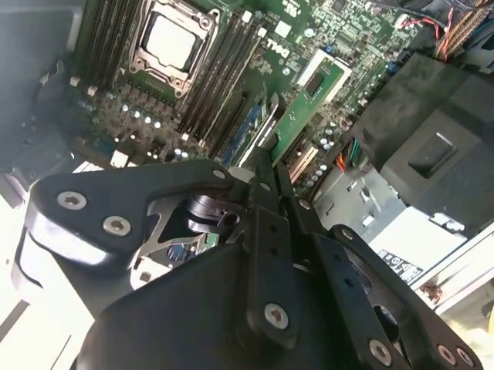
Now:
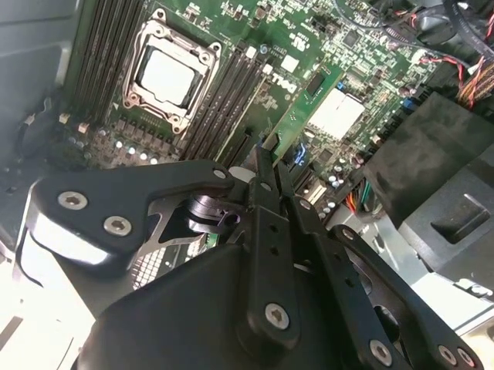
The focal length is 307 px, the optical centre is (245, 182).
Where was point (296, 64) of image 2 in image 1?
[289, 29]
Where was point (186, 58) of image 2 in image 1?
[188, 23]
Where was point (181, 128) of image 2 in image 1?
[183, 92]
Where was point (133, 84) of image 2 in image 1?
[139, 49]
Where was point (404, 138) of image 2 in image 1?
[388, 95]
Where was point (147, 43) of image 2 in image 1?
[152, 9]
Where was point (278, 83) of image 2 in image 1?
[272, 48]
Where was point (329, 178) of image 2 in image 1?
[321, 141]
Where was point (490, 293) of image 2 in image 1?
[462, 228]
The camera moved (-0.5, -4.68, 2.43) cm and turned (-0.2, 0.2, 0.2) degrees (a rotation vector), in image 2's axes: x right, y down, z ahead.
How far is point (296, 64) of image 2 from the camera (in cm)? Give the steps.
Match in image 1: (289, 29)
Lens distortion: small
Without the rotation = (289, 29) rotated by (0.2, -0.2, -0.2) degrees = (287, 28)
Disparity in y = 28 - 64 = -36 px
Pixels from centre = 28 - 182 = -154 px
Depth = (focal length × move down - pixels from centre × move ahead) / disparity = (307 × (-4.68) - (-154) × 2.43) / (-36) = (-1436.76 - (-374.22)) / (-36) = -1062.54 / (-36) = 29.5 cm
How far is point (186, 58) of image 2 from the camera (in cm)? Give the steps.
Match in image 1: (188, 23)
Lens distortion: small
Without the rotation = (188, 23) rotated by (0.2, -0.2, -0.2) degrees = (186, 22)
Disparity in y = 22 - 58 = -36 px
Pixels from centre = 22 - 182 = -160 px
Depth = (focal length × move down - pixels from centre × move ahead) / disparity = (307 × (-4.68) - (-160) × 2.43) / (-36) = (-1436.76 - (-388.8)) / (-36) = -1047.96 / (-36) = 29.1 cm
